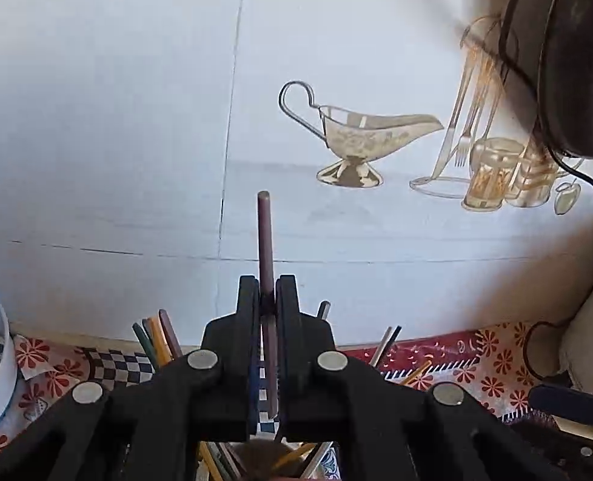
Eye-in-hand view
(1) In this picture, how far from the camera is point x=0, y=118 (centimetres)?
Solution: It's roughly 20.8 centimetres from the lens.
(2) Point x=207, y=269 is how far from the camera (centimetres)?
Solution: Estimated at 32.6 centimetres.
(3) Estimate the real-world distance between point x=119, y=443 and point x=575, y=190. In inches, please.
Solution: I get 18.8 inches.
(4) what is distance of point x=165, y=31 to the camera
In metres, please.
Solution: Somewhere near 0.201 metres.
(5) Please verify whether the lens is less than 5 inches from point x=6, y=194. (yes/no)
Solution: no
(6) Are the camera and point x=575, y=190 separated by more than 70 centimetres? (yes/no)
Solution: no
